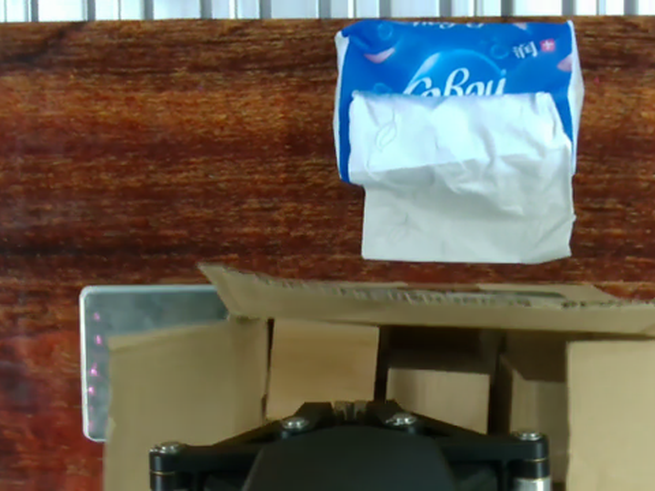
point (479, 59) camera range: 14 inches.
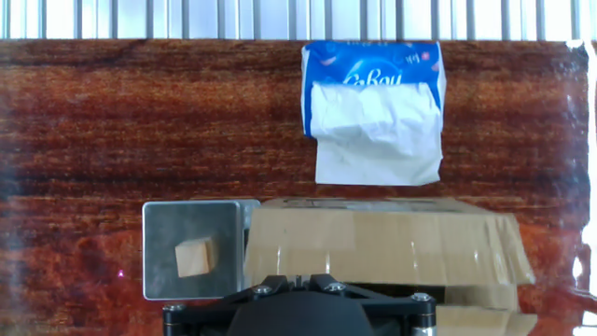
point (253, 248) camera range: 12 inches.
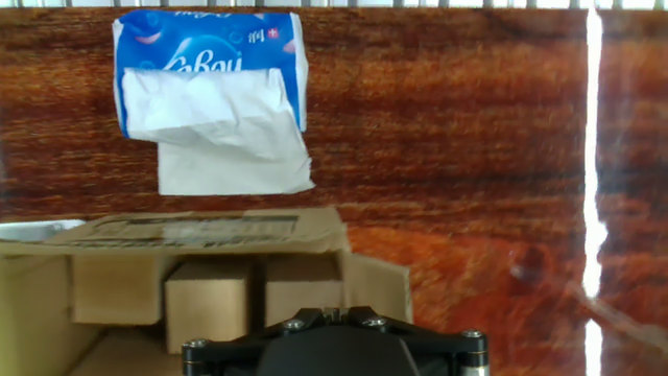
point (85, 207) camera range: 17 inches.
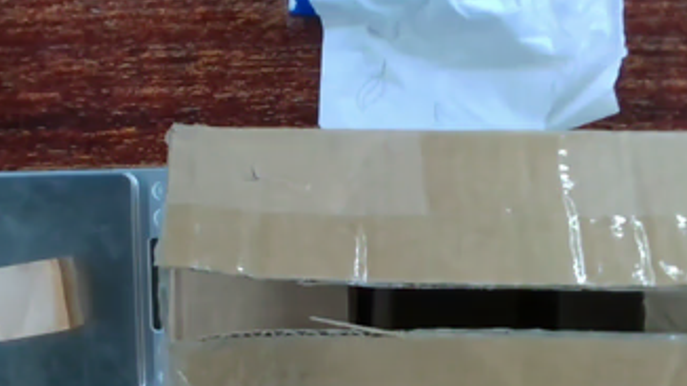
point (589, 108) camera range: 18 inches.
